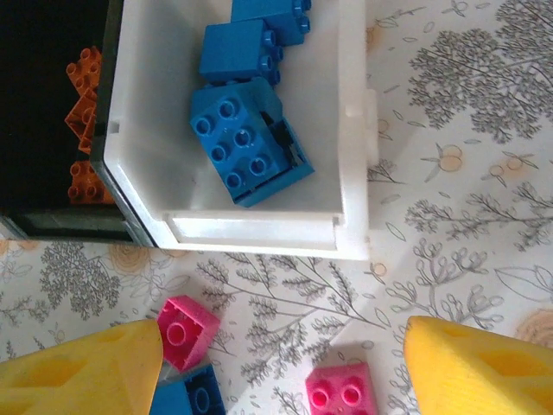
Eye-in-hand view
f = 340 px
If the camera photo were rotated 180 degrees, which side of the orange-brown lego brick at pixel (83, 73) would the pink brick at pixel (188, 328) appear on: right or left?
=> left
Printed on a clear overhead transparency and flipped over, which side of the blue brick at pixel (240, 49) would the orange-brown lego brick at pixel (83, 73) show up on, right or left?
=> right
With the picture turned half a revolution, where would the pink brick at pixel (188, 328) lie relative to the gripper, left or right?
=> right
